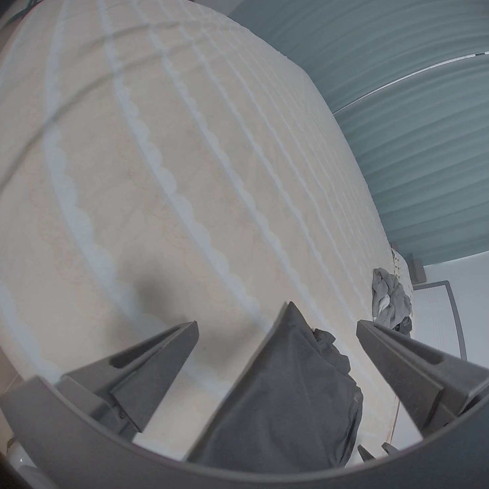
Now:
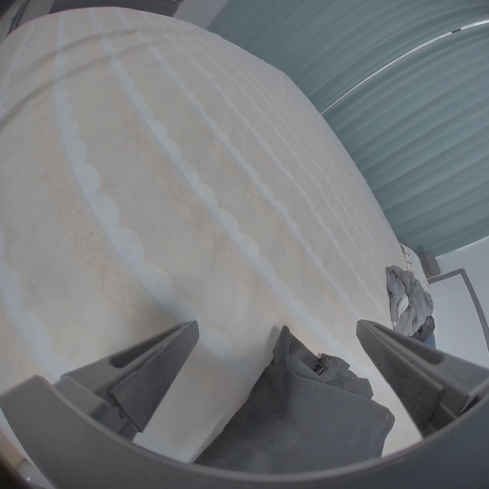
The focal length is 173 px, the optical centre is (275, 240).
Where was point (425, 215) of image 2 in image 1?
[418, 225]
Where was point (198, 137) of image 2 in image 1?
[241, 149]
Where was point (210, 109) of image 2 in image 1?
[247, 121]
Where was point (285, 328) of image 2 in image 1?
[290, 303]
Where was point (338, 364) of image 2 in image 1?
[327, 337]
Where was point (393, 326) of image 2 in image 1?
[373, 320]
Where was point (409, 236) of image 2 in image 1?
[401, 243]
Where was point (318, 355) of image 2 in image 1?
[313, 329]
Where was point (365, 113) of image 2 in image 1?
[376, 120]
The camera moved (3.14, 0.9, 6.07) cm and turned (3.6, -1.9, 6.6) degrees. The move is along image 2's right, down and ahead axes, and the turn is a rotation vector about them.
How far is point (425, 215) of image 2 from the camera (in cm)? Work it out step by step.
Match in image 1: (418, 225)
Lens distortion: too large to triangulate
Depth by eye ≈ 124.2 cm
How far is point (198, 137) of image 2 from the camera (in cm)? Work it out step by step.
Match in image 1: (241, 149)
Lens distortion: too large to triangulate
Depth by eye ≈ 16.0 cm
